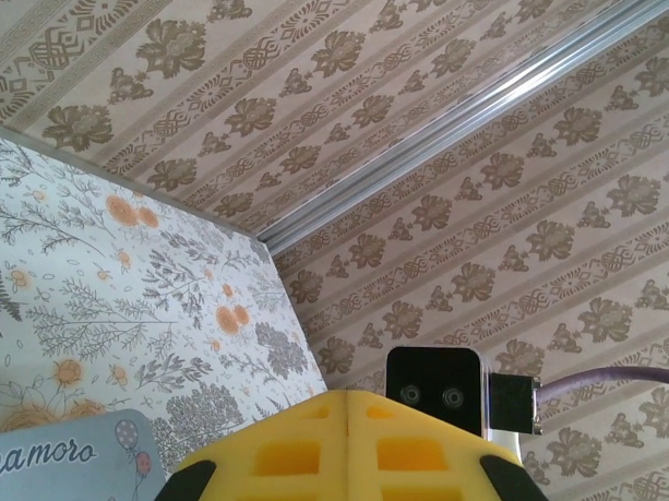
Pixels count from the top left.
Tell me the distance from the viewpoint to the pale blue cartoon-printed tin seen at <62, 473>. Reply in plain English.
Roughly 20.5 cm.
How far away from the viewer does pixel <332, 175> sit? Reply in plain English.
76.4 cm from the camera.
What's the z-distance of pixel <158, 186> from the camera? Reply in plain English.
58.9 cm or so.
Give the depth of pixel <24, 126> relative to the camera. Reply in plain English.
Maybe 42.6 cm.
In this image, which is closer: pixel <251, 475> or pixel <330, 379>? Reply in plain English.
It's pixel <251, 475>.
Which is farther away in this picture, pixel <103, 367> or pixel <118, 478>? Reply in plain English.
Pixel <103, 367> sits farther back.
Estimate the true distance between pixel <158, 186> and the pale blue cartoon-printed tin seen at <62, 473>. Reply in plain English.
Approximately 44.6 cm.
